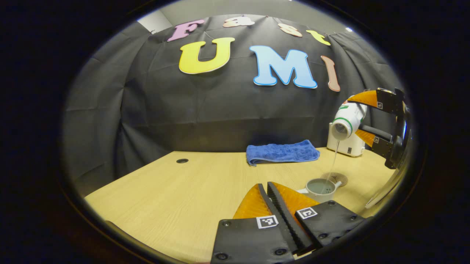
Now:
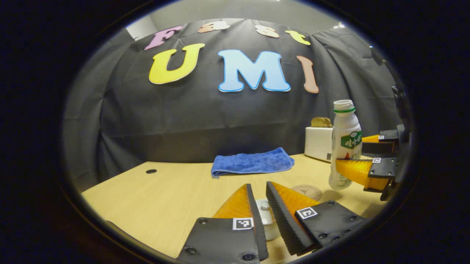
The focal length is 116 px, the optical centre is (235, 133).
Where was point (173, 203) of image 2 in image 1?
[218, 190]
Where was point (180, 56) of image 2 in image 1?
[211, 48]
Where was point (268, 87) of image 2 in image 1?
[298, 83]
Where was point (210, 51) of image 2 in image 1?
[240, 46]
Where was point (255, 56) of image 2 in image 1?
[285, 53]
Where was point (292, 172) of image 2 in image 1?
[318, 162]
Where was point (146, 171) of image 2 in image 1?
[176, 161]
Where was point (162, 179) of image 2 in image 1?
[195, 169]
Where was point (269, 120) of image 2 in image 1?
[298, 114]
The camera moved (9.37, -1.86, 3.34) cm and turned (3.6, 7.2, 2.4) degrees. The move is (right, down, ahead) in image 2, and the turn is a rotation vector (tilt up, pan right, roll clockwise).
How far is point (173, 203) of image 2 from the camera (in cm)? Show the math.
In image 1: (218, 190)
Lens distortion: too large to triangulate
Estimated depth: about 22.2 cm
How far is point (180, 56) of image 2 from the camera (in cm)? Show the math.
In image 1: (211, 48)
Lens distortion: too large to triangulate
Estimated depth: about 50.1 cm
